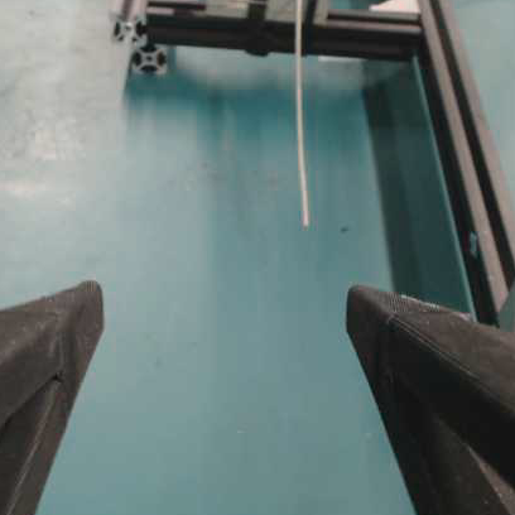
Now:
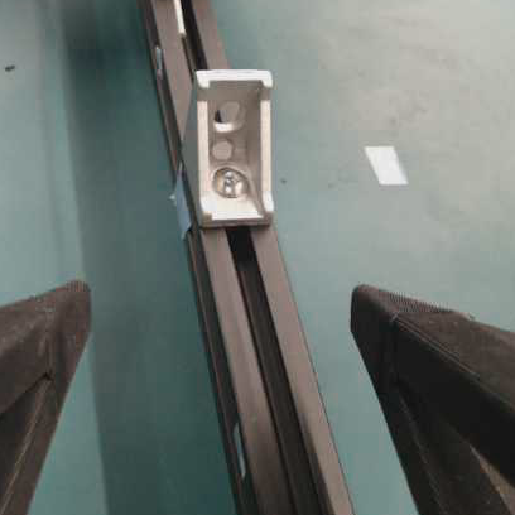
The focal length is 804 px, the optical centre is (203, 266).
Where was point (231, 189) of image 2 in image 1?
out of view
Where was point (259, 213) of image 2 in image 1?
out of view
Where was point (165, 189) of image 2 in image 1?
hidden
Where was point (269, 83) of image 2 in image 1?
out of view
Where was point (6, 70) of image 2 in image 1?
[343, 230]
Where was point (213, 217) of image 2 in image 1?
out of view
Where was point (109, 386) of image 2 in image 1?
hidden
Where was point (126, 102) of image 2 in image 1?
[432, 263]
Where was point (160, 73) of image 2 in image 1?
[474, 253]
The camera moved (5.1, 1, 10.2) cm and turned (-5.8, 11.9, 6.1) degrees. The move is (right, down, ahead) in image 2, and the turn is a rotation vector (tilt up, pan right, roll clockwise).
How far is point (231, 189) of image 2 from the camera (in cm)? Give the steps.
Match in image 1: out of view, so can't triangulate
Depth ~ 20.5 cm
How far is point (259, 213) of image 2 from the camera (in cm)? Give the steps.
Match in image 1: out of view, so can't triangulate
Depth ~ 20.2 cm
